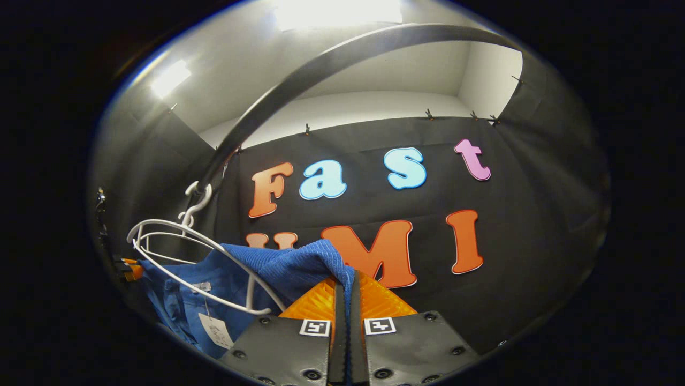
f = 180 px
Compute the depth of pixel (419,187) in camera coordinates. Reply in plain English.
From the lens, pixel (419,187) is about 27.9 inches away.
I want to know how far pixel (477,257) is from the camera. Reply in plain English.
The estimated depth of pixel (477,257) from the camera is 19.4 inches.
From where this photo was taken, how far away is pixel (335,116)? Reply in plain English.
The estimated depth of pixel (335,116) from the camera is 61.7 inches.
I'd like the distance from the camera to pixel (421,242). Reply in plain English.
In this image, the depth of pixel (421,242) is roughly 23.6 inches.
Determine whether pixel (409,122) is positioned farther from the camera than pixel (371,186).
yes
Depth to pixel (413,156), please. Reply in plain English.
The depth of pixel (413,156) is 31.4 inches.
